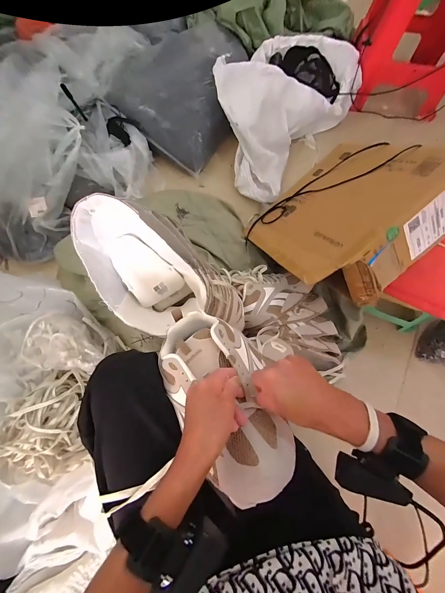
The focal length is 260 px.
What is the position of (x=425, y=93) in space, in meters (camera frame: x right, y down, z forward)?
(0.893, -0.895, 1.140)

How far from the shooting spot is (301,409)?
0.274 metres

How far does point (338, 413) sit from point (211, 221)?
57.0cm

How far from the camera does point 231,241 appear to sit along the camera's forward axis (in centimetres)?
71.1

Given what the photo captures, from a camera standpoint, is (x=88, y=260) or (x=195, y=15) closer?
(x=88, y=260)

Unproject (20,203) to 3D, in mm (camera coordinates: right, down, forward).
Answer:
(-607, -281, 778)

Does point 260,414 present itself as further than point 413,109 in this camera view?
No

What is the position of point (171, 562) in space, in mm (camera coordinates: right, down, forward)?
(-43, 224, 218)

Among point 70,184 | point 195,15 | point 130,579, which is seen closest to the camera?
point 130,579

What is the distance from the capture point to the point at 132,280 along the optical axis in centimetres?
46.4

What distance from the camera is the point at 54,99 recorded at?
91.0 centimetres

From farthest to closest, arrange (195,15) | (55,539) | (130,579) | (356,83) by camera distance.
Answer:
(195,15)
(356,83)
(55,539)
(130,579)

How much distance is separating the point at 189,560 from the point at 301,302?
0.512 m

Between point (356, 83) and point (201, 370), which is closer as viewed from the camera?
point (201, 370)

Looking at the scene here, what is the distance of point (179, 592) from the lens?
0.223 meters

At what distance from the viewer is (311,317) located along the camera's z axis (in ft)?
2.090

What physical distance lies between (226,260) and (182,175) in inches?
18.64

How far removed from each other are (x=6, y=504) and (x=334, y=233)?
96.6cm

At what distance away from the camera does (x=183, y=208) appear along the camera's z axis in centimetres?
72.6

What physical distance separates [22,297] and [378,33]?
1444 mm

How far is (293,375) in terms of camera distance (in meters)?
0.289

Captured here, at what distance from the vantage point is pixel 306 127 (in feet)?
3.401

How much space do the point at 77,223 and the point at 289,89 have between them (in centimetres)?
99.0
